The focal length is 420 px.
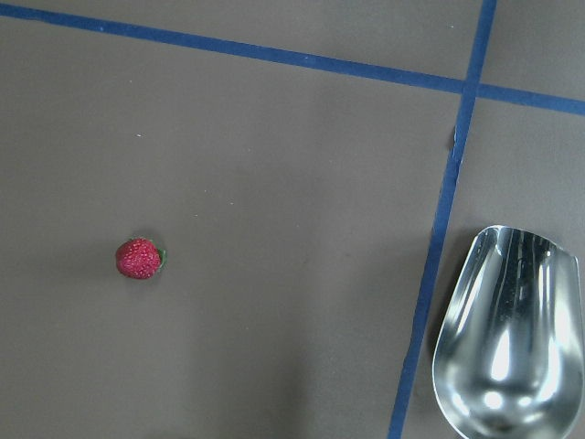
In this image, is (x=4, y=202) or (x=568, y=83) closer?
(x=568, y=83)

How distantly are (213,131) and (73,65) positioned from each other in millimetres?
125

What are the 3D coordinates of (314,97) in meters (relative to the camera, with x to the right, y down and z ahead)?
(0.016, -0.091, 0.319)

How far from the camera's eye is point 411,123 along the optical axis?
0.31 meters

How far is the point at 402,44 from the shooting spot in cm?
31.3

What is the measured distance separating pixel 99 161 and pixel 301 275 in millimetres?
183

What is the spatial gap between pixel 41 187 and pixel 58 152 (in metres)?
0.03

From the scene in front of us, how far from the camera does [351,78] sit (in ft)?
1.04

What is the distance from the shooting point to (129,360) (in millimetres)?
336

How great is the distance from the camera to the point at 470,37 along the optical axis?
1.012ft

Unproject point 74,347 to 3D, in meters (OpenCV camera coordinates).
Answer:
(-0.177, 0.105, 0.340)

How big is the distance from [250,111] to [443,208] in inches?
6.40

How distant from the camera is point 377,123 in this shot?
31.6 centimetres

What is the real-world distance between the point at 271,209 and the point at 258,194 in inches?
0.63

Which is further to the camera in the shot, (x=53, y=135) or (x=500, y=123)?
(x=53, y=135)

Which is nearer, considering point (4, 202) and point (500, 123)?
point (500, 123)

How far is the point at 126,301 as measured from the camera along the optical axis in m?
0.34

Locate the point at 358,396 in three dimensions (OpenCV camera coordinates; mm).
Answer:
(50, 136, 322)

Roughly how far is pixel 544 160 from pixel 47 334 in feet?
1.33

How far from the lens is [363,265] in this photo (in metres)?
0.32

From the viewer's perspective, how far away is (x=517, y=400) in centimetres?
28.7
